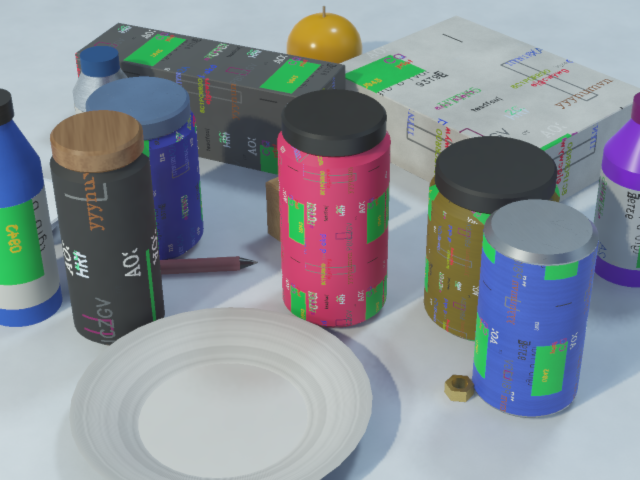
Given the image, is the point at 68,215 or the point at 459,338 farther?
the point at 459,338

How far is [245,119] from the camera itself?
981 mm

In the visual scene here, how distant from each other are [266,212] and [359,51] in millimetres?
227

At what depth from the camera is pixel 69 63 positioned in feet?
3.852

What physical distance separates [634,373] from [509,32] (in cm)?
52.5

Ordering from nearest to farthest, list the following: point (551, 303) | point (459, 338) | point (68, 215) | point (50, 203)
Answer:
point (551, 303), point (68, 215), point (459, 338), point (50, 203)

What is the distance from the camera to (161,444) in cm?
73.2

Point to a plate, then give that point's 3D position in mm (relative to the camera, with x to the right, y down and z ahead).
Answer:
(221, 400), at (-61, 100, 764)

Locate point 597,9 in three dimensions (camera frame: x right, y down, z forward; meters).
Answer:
(0.287, -0.238, 1.269)

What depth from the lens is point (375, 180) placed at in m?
0.771

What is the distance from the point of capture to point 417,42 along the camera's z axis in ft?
3.507

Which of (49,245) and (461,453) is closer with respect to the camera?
(461,453)

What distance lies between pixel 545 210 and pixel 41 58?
0.631 m

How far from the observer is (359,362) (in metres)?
0.769

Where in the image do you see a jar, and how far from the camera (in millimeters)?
(107, 223), 755 millimeters

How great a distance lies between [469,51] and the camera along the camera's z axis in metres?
1.053

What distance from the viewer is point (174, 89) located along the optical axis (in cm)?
86.8

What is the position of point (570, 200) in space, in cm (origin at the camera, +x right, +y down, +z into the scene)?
(19.6, -3.1, 96.1)

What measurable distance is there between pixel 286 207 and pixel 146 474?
19.5 cm
